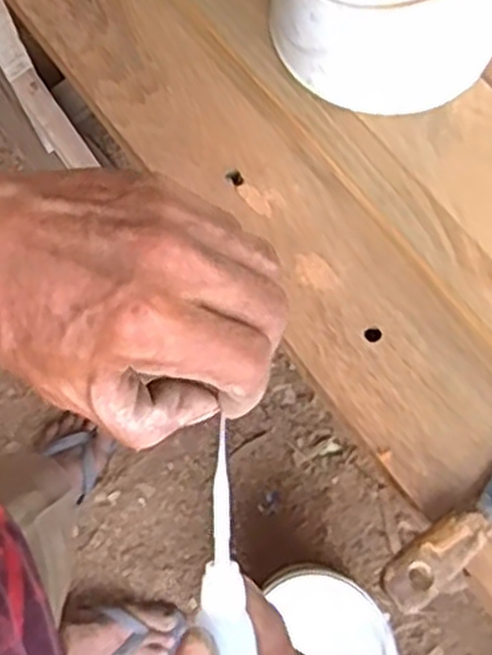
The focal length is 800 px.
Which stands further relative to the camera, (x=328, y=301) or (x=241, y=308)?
(x=328, y=301)

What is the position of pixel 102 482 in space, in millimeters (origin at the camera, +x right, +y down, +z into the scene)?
(-229, 243, 1299)

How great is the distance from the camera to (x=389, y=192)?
592mm

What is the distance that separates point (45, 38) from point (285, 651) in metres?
0.48

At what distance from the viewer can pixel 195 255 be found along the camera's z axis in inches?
10.82

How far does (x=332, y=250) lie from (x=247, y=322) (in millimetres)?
287

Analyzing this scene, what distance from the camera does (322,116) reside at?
23.81 inches

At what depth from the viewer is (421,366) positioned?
0.55m

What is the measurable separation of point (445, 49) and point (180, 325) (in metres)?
0.40

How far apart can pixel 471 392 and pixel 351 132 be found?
207 millimetres

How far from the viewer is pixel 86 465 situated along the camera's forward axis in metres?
1.29

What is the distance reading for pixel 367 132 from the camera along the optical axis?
604 mm

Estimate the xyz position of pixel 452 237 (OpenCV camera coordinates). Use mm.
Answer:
(146, -66, 583)

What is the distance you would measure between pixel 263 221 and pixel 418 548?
0.758ft

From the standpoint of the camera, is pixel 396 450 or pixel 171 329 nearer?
pixel 171 329

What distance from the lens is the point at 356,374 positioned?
544 millimetres

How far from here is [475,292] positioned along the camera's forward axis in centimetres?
57.5

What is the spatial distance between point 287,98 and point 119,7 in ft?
0.52

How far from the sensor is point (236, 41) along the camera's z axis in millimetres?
613

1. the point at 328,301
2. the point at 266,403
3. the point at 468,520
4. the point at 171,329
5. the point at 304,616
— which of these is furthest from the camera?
the point at 266,403

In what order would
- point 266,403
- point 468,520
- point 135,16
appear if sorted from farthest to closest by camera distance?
point 266,403
point 135,16
point 468,520

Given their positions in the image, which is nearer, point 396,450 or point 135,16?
point 396,450

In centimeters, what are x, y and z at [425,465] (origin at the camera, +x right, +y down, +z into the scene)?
(11.1, 8.4, 53.3)
